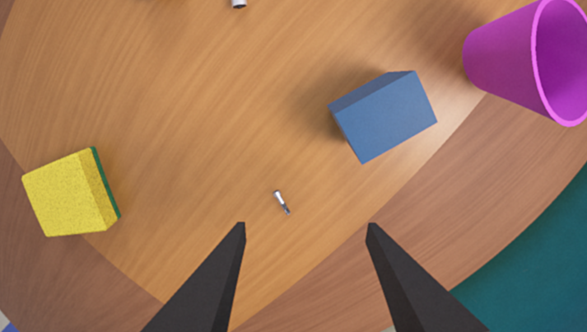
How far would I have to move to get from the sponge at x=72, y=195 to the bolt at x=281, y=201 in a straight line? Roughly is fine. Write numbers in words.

one hundred eighty-eight millimetres

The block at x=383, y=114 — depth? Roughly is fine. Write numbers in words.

one hundred thirty-nine millimetres

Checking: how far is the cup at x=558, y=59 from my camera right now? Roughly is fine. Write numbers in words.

one hundred sixteen millimetres

